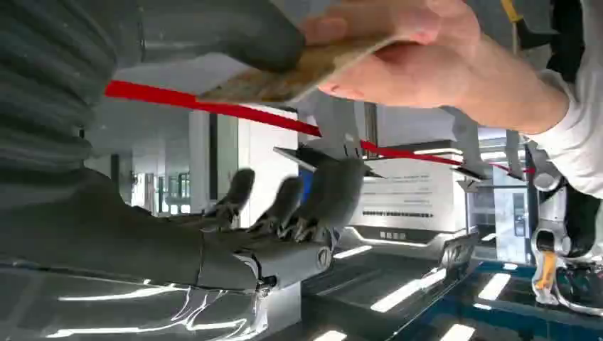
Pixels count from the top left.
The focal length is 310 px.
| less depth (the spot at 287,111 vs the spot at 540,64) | the spot at 540,64 |
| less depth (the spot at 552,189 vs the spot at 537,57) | the spot at 552,189 |
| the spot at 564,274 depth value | 163 centimeters |
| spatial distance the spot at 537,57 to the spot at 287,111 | 261 centimeters |
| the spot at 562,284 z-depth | 163 centimeters |
